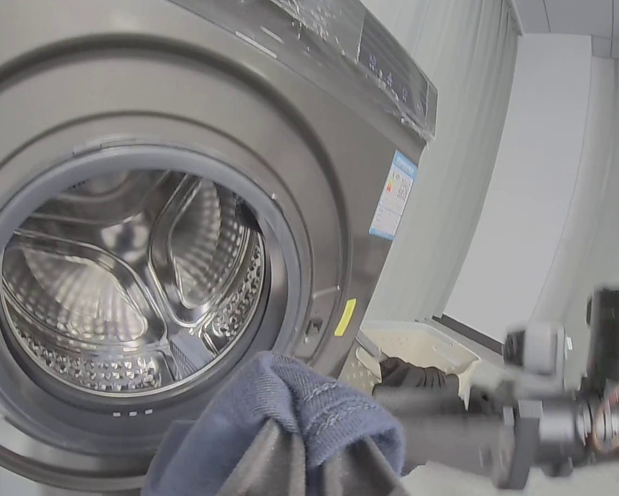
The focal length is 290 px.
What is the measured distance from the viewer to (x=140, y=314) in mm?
496

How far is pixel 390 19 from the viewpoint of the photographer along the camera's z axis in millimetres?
940

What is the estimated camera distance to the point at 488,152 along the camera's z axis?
2.008 meters

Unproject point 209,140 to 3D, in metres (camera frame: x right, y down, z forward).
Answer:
(-0.079, -0.085, 0.212)

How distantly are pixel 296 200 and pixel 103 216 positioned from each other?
0.343 meters

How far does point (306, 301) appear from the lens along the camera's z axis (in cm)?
34.2

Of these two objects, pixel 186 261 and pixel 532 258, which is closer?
pixel 186 261

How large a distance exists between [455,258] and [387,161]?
210.2 centimetres

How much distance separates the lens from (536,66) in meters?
1.884

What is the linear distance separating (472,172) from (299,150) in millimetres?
2074

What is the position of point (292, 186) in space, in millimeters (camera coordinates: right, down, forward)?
(-16, -61, 275)

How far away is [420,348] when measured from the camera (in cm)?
93.1

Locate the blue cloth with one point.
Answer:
[294, 404]

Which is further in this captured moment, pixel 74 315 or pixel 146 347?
pixel 146 347

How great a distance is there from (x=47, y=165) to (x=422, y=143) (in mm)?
411

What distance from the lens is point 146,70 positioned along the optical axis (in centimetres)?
16.2

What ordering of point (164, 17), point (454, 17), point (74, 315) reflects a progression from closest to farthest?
1. point (164, 17)
2. point (74, 315)
3. point (454, 17)

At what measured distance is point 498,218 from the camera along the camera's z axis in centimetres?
211.1
